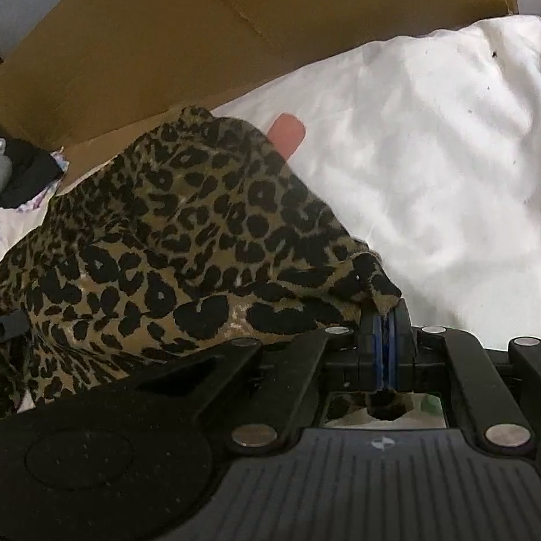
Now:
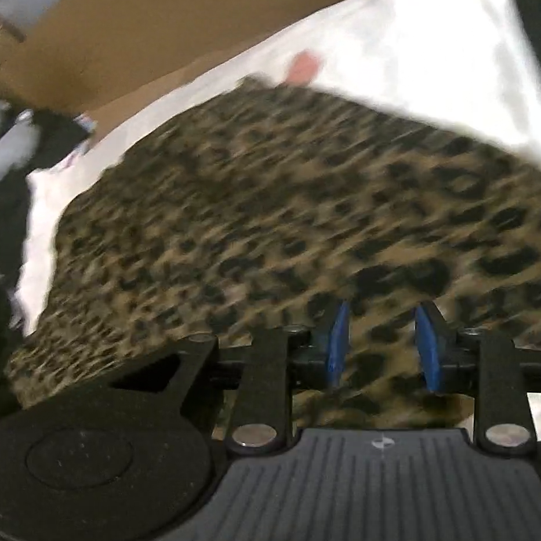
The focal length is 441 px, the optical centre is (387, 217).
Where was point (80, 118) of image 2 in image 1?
[54, 155]
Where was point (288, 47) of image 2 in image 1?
[275, 104]
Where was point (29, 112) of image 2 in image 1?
[3, 141]
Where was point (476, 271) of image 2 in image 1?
hidden
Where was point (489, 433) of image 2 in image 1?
on the gripper
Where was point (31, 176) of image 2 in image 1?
out of view
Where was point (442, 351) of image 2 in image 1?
on the gripper
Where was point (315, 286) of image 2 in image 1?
hidden
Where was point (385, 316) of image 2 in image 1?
hidden
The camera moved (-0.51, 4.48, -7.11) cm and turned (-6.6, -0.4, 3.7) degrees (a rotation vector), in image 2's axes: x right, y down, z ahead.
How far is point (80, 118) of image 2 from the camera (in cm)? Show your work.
Same point in image 1: (54, 155)
Lens distortion: too large to triangulate
Estimated depth ≈ 66.9 cm
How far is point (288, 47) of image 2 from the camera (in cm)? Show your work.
Same point in image 1: (275, 104)
Lens distortion: too large to triangulate
Estimated depth ≈ 44.0 cm
